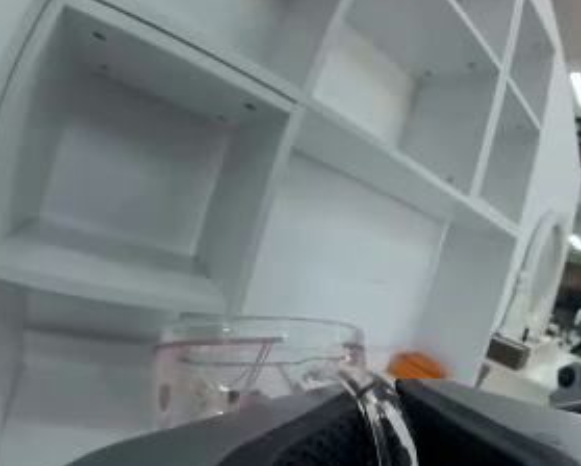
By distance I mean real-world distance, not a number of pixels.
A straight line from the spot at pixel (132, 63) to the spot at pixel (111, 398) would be 49 cm long.
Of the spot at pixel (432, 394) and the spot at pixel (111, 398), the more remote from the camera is the spot at pixel (111, 398).
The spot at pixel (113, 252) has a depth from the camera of 43 cm.
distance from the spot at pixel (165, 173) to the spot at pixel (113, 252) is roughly 17 cm
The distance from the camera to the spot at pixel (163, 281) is 38 cm.
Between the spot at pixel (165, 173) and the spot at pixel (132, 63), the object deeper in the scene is the spot at pixel (165, 173).
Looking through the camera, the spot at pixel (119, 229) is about 52 cm away.
